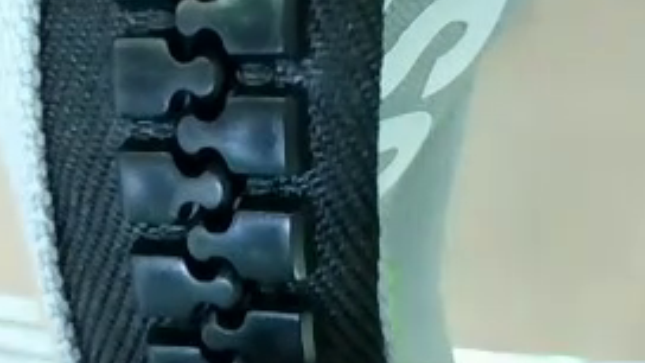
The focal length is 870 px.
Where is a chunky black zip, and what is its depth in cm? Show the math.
Position in the image: (240, 155)
Opposite edges: (48, 139), (375, 157)
Size in the image = √((375 − 48)² + (157 − 139)²) = 327 px
Actual size ≈ 2.5 cm
Depth = focal length × actual size / size in the image = 870 × 2.5 / 327 = 6.7 cm
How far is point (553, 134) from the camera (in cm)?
27.6
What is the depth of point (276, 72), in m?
0.062
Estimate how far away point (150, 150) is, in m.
0.065
